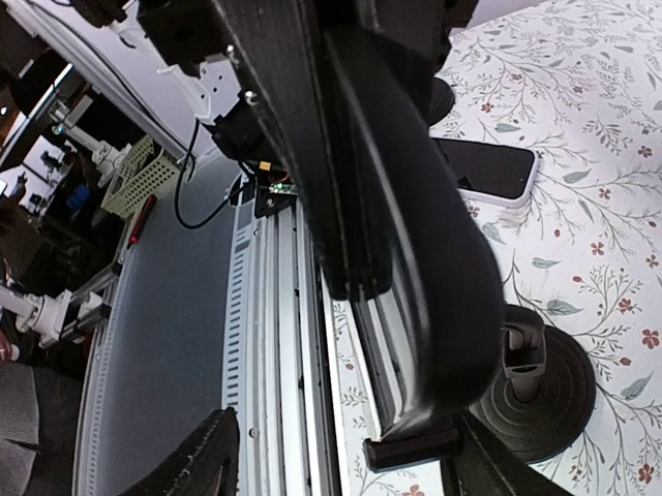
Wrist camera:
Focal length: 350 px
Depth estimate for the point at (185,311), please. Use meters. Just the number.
0.501
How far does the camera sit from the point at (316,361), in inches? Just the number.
13.6
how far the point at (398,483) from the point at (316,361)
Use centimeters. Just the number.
14.9
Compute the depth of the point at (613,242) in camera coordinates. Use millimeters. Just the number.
244
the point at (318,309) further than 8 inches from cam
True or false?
true
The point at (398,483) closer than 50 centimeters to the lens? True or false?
true
